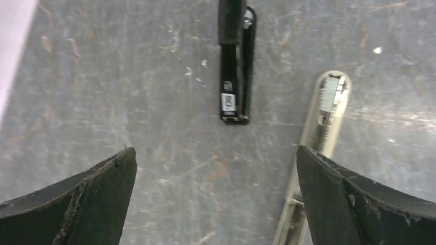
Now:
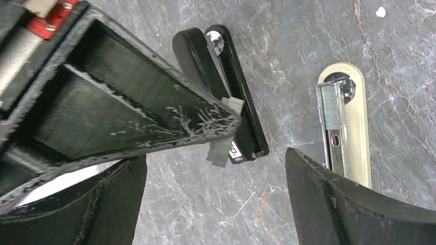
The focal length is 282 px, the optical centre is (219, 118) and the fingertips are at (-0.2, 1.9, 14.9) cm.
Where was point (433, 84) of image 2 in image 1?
[394, 107]
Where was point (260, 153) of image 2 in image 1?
[241, 121]
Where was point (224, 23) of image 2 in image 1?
[255, 9]
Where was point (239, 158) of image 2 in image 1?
[231, 113]
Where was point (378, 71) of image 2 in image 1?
[361, 87]
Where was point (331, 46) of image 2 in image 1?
[335, 59]
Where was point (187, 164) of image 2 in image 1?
[151, 114]
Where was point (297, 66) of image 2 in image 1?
[304, 63]
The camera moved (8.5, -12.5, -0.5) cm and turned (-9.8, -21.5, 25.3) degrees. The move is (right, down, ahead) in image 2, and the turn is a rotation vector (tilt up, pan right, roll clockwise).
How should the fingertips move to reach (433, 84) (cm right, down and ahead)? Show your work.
In image 1: (394, 107)
Lens distortion: small
Without the rotation = (394, 107) rotated by (9.8, 21.5, -25.3) degrees = (562, -98)
Parallax in y = -98 - 84 = -182 px
Pixels from centre = -98 - 118 = -216 px
Depth = (focal length * move down - pixels from centre * move ahead) / parallax = (282 * (-12.5) - (-216) * (-0.5)) / (-182) = (-3525 - 108) / (-182) = -3633 / (-182) = 20.0 cm
Right of the camera ~ 15.4 cm
Down from the camera ~ -2.4 cm
Offset = (right, down, depth) - fingertips = (15.4, -2.4, 20.0) - (-0.2, 1.9, 14.9) = (15.6, -4.3, 5.1) cm
Between the fingers? no
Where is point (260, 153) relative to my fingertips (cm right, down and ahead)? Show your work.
In image 1: (241, 121)
Lens distortion: small
Without the rotation = (241, 121) rotated by (9.8, 21.5, -25.3) degrees = (342, 35)
Parallax in y = 35 - 153 = -118 px
Pixels from centre = 35 - 118 = -83 px
Depth = (focal length * move down - pixels from centre * move ahead) / parallax = (282 * (-12.5) - (-83) * (-0.5)) / (-118) = (-3525 - 41.5) / (-118) = -3566.5 / (-118) = 30.2 cm
Right of the camera = (x - centre x) * depth / focal length = (260 - 219) * 30.2 / 282 = 4.4 cm
Down from the camera = (y - centre y) * depth / focal length = (153 - 118) * 30.2 / 282 = 3.7 cm
Offset = (right, down, depth) - fingertips = (4.4, 3.7, 30.2) - (-0.2, 1.9, 14.9) = (4.6, 1.8, 15.3) cm
Between the fingers? no
